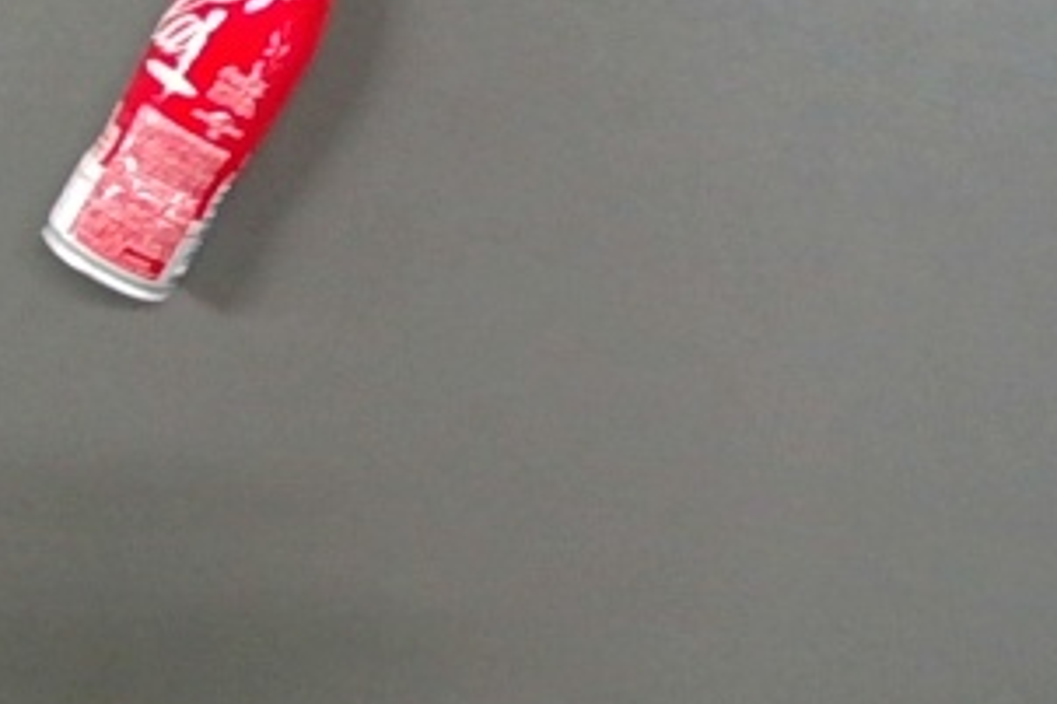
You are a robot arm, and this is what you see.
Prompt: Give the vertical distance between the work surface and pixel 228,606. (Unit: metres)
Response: 0.000

